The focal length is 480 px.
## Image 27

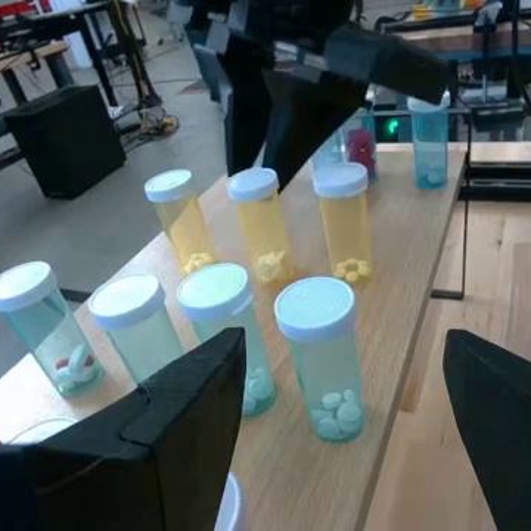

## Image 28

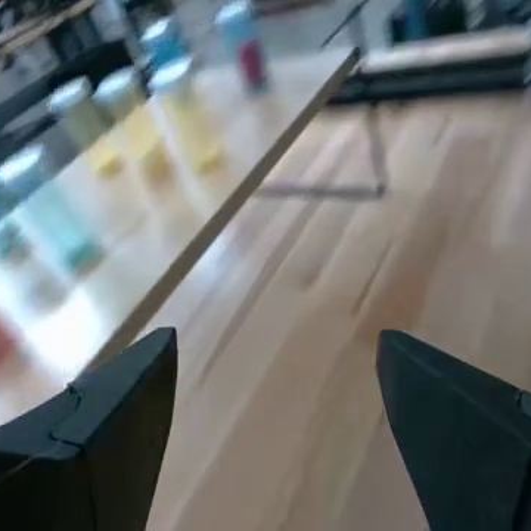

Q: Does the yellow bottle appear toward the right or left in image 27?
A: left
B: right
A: A
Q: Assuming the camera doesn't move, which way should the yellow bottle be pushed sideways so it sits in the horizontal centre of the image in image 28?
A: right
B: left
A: A
